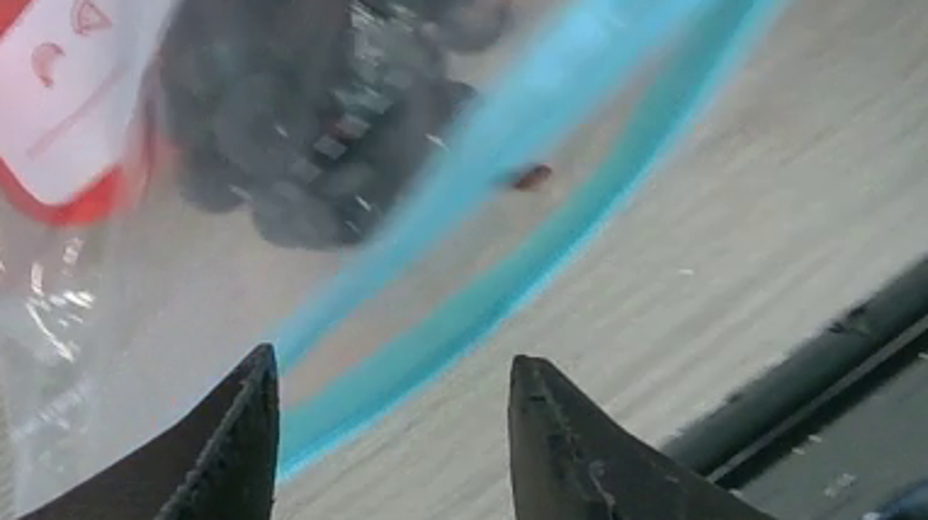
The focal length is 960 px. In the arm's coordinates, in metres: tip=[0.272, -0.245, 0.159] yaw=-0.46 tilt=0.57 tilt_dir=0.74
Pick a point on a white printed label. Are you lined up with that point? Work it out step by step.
White printed label: pixel (42, 95)
Where the gripper would land: (296, 146)
Offset right in the picture ≈ -0.059 m
Offset up in the picture ≈ 0.029 m
Picture right, in the arm's axes = (cos(yaw), sin(yaw)) = (cos(-0.46), sin(-0.46)) = (0.896, -0.444)
Picture up, in the arm's axes = (-sin(yaw), cos(yaw)) = (0.444, 0.896)
Move = offset right × picture right + offset up × picture up = -0.059 × (0.896, -0.444) + 0.029 × (0.444, 0.896) = (-0.040, 0.052) m
Goal = tip + move = (0.272, -0.245) + (-0.040, 0.052) = (0.232, -0.193) m
Length of the move = √((-0.040)² + 0.052²) = 0.066 m
Lined up (within 0.02 m)? 0.066 ≥ 0.02, so no
